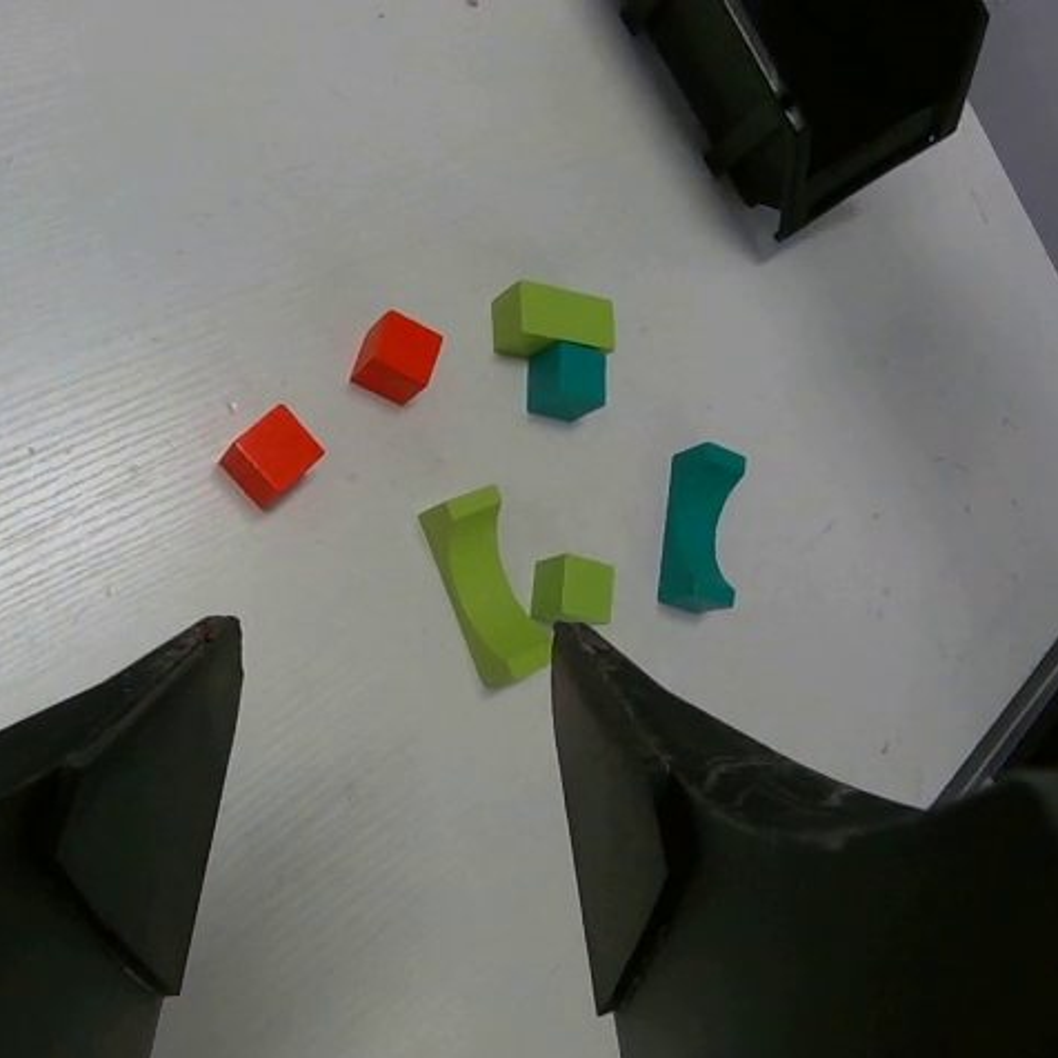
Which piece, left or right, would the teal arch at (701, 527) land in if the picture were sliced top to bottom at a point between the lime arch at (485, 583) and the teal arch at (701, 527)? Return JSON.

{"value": "right"}

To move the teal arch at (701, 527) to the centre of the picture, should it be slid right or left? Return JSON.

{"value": "left"}

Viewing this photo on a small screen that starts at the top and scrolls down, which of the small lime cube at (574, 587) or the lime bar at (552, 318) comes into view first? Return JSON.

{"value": "the lime bar"}

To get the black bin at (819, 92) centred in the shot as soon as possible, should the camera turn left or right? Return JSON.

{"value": "right"}

